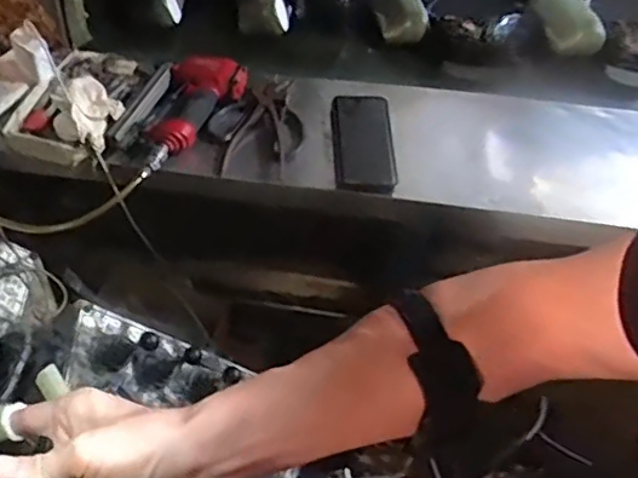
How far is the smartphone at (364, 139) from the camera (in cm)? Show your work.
Edge pixels: (360, 95), (367, 192)
Physical span parallel to the image plane ≈ 14.3 cm
Span in the image = √((367 − 360)² + (192 − 95)²) = 97 px
Focal length ≈ 680 px
Depth = focal length × physical span ÷ span in the image = 680 × 14.3 ÷ 97 = 100.2 cm
